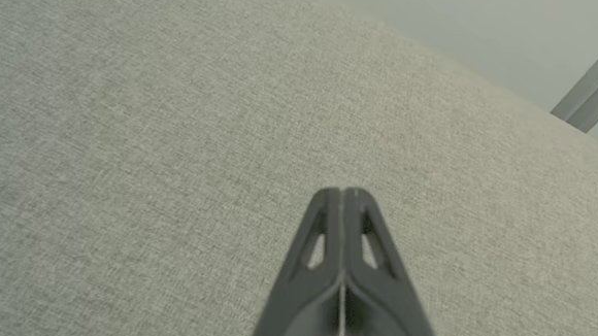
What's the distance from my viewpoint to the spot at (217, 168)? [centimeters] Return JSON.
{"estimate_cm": 22.4}
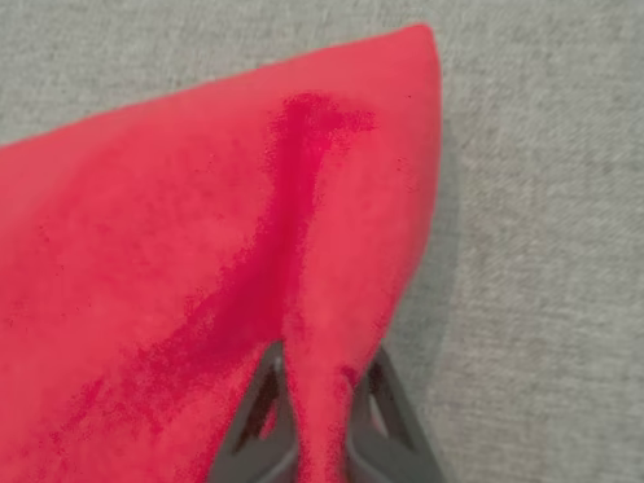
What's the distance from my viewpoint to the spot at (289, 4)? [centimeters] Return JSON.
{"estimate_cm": 16.4}
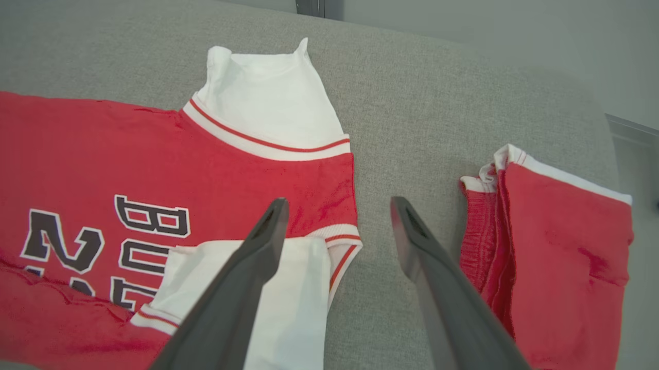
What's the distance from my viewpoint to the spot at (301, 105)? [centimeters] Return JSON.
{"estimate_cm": 24.8}
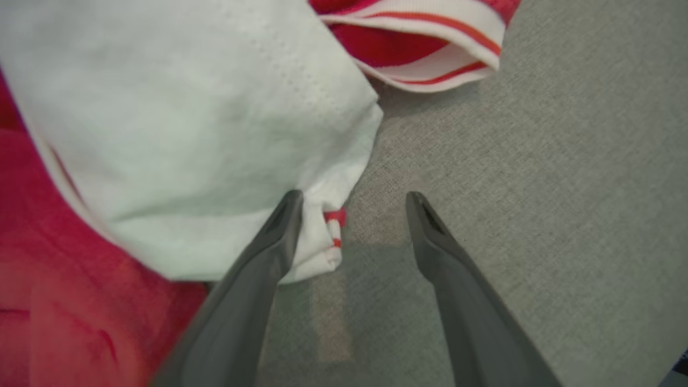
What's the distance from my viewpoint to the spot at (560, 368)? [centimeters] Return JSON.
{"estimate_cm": 10.4}
